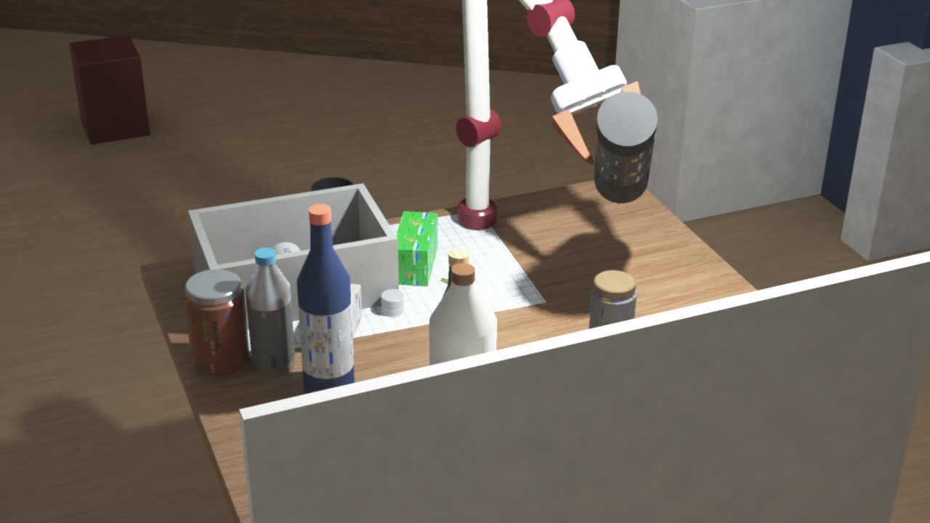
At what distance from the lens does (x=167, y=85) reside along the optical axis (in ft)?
16.093

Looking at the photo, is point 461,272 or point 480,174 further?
point 480,174

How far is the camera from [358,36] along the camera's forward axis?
5090 millimetres

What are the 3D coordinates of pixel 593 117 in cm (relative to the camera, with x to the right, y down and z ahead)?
(44.7, -50.3, 470.1)

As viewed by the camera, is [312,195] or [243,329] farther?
[312,195]

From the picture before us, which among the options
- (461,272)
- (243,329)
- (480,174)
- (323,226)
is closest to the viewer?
(461,272)

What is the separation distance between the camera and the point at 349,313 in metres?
1.936

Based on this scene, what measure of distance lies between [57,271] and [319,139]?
1.079m

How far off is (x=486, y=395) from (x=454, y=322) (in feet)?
0.451

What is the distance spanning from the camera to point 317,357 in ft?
6.379

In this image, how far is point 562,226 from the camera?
7.987 feet

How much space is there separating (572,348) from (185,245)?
2493mm

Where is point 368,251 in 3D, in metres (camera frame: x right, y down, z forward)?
(-0.154, -0.016, 2.144)

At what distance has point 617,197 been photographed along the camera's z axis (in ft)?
7.085

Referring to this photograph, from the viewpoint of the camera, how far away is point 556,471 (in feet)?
5.635

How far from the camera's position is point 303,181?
14.009 ft

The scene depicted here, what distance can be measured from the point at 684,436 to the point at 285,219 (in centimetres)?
83.4
